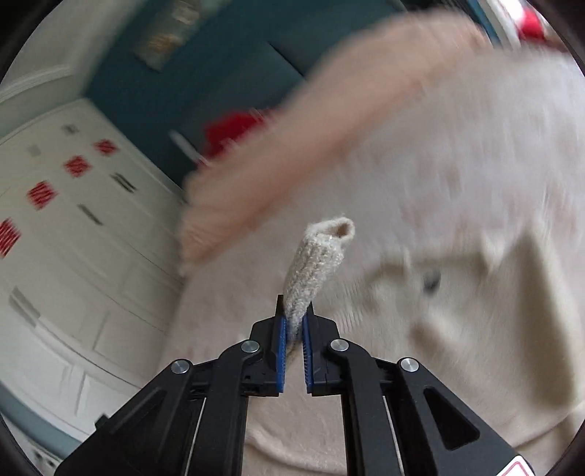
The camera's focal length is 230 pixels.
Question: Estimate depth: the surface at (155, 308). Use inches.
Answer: Looks like 45.5 inches.

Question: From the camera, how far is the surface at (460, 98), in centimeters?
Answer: It's roughly 36.8 centimeters from the lens.

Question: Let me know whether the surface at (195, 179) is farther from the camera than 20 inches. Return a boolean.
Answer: true

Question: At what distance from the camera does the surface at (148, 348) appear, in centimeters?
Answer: The surface at (148, 348) sits about 97.8 centimeters away.

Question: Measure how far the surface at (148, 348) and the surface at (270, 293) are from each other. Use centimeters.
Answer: approx 105.9 centimeters

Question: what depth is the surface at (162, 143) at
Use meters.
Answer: Depth: 1.489 meters.

